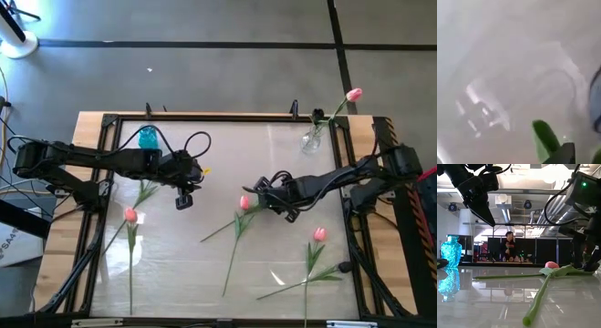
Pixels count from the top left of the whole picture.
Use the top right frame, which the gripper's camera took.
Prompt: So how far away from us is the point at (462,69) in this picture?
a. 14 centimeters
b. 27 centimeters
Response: a. 14 centimeters

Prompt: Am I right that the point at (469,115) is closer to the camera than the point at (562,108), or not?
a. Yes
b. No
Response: b. No

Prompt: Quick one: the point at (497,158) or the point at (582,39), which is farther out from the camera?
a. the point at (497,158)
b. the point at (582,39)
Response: a. the point at (497,158)

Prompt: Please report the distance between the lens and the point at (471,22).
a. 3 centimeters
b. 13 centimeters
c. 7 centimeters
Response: b. 13 centimeters

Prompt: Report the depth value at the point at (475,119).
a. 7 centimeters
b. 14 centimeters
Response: b. 14 centimeters

